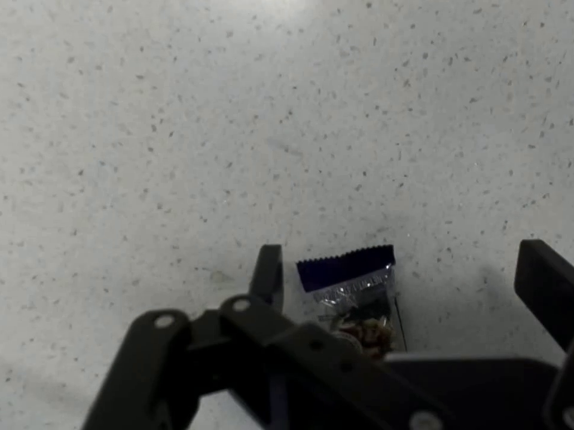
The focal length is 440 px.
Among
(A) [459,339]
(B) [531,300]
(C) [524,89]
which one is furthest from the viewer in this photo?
(A) [459,339]

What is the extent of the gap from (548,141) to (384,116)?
0.08 meters

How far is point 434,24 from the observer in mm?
195

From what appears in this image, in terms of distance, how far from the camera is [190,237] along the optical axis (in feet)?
0.71

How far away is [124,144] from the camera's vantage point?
0.21m

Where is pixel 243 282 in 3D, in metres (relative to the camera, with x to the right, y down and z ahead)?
(-0.021, 0.033, 0.218)

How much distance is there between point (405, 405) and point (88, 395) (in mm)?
208

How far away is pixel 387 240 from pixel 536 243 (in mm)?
76

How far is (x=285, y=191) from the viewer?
210mm

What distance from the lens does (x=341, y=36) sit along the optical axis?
198 millimetres

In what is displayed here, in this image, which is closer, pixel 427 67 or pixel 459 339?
pixel 427 67

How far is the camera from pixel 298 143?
0.21m

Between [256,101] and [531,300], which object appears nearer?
[531,300]

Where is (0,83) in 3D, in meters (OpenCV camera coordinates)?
(-0.129, -0.059, 0.206)

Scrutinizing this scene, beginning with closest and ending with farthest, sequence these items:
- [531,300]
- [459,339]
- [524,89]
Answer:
[531,300] → [524,89] → [459,339]

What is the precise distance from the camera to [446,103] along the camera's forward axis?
20.1 centimetres

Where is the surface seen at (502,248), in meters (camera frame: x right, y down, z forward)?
(0.107, 0.017, 0.211)

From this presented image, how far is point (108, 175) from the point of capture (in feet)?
0.69

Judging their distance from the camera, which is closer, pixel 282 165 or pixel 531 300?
pixel 531 300

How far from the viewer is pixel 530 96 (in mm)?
199

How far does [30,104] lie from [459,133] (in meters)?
0.20

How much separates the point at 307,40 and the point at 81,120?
4.35 inches

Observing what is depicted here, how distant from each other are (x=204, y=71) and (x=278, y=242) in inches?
3.42
